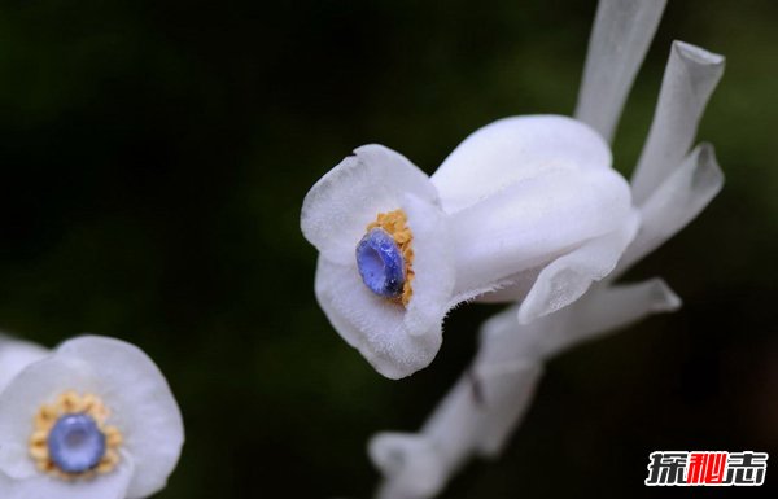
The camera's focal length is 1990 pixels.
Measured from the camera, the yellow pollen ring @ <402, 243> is 11.5 centimeters away.
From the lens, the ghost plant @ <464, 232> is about 11.8 centimeters away.
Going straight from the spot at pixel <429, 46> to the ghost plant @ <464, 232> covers 5.1 centimeters.
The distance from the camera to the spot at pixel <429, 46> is 16.7 centimeters.
